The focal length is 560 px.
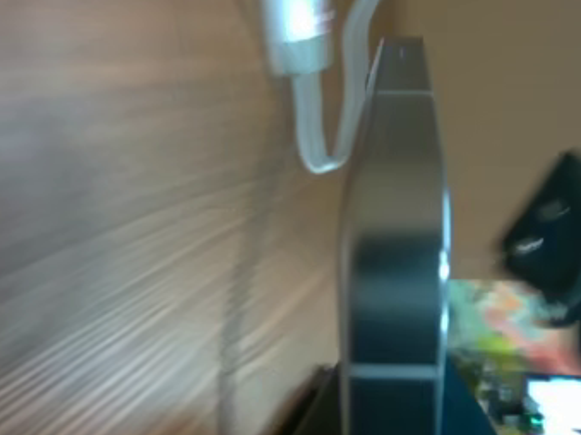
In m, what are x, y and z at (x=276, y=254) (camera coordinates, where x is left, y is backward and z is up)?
(0.010, -0.544, -0.035)

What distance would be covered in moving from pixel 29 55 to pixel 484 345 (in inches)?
102.21

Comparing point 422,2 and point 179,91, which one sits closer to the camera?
point 179,91

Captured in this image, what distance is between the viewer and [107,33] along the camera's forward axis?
33.8 centimetres

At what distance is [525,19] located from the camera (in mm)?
775

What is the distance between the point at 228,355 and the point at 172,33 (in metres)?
0.255

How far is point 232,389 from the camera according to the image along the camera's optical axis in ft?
1.601

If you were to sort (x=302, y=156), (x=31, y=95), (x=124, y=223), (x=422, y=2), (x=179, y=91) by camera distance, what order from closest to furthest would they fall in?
(x=31, y=95) < (x=124, y=223) < (x=179, y=91) < (x=302, y=156) < (x=422, y=2)

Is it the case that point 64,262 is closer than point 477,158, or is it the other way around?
point 64,262

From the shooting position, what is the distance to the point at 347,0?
661mm

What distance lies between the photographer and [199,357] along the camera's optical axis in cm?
44.1

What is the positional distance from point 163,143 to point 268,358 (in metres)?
0.246

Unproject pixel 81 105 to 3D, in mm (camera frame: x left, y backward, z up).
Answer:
(112, -326, 62)

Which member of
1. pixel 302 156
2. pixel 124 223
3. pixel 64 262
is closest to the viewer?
pixel 64 262

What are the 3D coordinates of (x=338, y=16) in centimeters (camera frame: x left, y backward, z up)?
(-5.7, -64.2, 23.7)

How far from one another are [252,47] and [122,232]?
204mm

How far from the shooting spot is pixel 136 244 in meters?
0.372

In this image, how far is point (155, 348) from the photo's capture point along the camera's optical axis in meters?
0.396

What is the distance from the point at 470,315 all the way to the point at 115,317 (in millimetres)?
2427

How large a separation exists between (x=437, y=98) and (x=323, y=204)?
368 millimetres

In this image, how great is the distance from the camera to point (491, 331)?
2534 mm

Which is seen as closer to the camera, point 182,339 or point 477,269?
point 182,339

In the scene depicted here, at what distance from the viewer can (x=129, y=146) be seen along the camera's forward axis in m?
0.361
